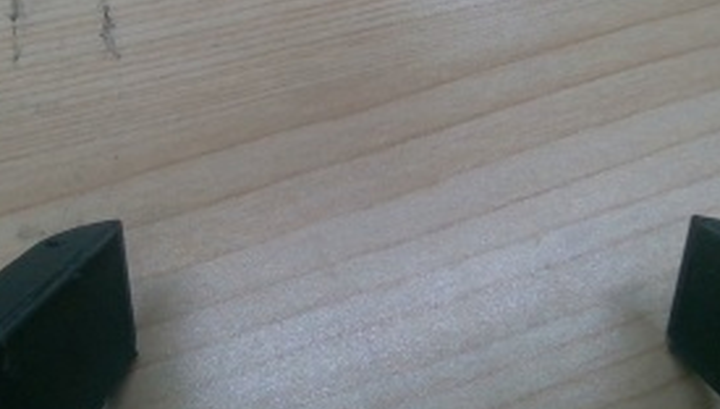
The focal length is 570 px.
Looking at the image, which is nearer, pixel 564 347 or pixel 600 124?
pixel 564 347

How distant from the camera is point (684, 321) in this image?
9.0 cm

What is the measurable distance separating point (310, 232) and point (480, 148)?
3.8cm

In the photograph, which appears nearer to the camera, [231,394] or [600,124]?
[231,394]

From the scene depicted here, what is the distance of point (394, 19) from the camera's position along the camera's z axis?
13.0 centimetres

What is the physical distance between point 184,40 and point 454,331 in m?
0.085

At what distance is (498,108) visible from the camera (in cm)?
11.9

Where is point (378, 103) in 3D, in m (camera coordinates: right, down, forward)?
(0.004, -0.021, 0.119)

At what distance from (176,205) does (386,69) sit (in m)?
0.053

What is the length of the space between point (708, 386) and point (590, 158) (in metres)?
0.045

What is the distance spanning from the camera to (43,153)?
11.1cm

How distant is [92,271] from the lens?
73 mm

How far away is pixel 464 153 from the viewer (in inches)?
4.50

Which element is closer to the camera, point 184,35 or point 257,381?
point 257,381

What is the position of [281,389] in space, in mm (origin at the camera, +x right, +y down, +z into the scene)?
(-13, 30, 93)

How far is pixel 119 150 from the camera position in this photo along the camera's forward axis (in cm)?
11.2

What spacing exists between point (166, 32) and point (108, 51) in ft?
0.044

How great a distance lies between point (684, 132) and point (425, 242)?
0.197 feet

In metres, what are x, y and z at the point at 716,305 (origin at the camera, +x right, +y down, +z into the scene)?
(0.049, 0.014, 0.080)

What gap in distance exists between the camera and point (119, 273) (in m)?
0.079

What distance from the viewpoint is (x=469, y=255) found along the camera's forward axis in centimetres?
10.5
